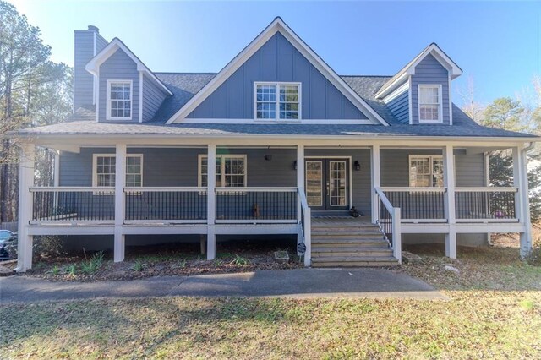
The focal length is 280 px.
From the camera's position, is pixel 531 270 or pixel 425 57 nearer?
pixel 531 270

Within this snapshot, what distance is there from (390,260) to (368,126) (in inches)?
183

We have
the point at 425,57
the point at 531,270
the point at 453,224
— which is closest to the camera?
the point at 531,270

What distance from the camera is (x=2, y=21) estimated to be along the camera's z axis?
17.2 metres

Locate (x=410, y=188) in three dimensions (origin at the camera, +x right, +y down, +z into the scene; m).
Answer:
(4.21, 0.24, 8.31)

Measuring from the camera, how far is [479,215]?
360 inches

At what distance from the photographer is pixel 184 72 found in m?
13.3

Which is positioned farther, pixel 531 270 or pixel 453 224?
pixel 453 224

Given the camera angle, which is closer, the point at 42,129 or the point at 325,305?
the point at 325,305

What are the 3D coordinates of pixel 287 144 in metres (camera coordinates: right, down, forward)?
(0.52, -1.07, 8.26)

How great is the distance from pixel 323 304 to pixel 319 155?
697 centimetres

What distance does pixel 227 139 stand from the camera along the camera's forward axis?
26.4ft

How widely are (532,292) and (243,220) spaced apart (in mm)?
6556

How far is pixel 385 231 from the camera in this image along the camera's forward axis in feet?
26.5

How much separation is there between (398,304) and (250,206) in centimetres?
628

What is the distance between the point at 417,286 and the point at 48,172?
2944cm

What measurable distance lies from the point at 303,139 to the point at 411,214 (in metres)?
4.76

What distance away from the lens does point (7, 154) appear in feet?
30.8

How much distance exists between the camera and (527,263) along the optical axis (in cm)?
780

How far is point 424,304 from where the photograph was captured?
4.73 metres

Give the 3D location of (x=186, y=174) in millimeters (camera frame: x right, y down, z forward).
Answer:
(-3202, -209, 10516)

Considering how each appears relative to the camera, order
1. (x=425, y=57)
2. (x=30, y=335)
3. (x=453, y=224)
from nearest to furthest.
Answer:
(x=30, y=335) → (x=453, y=224) → (x=425, y=57)

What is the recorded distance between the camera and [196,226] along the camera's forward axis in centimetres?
805
